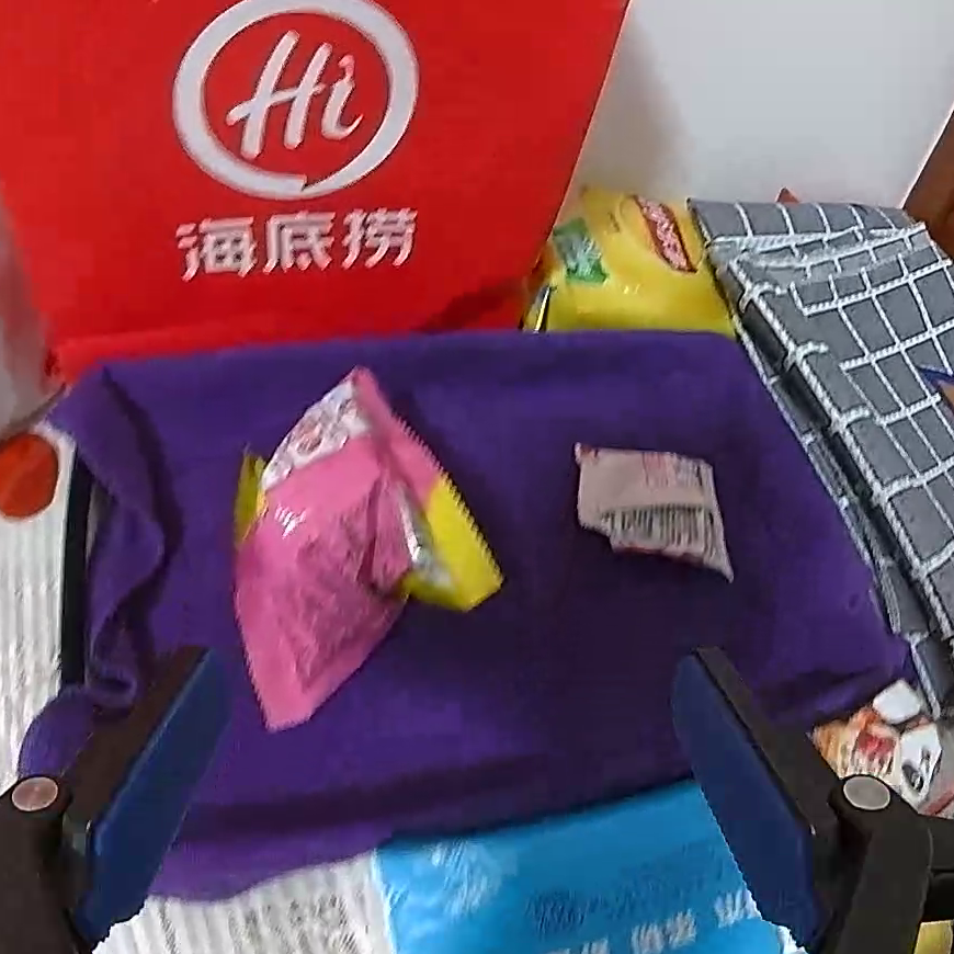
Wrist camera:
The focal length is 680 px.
Input: Would the small pale sachet at pixel column 655, row 511 be on the right or left hand side of a person looking over the camera's shoulder?
1: left 2: right
Output: 2: right
Input: To grab the small pale sachet at pixel column 655, row 511 from the side while staying clear of the pink-and-yellow packet at pixel column 342, row 560, approach from its right or left side, camera's view?
1: left 2: right
Output: 2: right
Input: If you push the red paper bag at pixel column 298, row 45 toward the centre of the photo, on which side of it are you, right or left?
1: left 2: right
Output: 1: left
Input: If the robot turns its camera a little to the right, does the red paper bag at pixel column 298, row 45 move toward the middle of the view?
1: yes 2: no
Output: 2: no
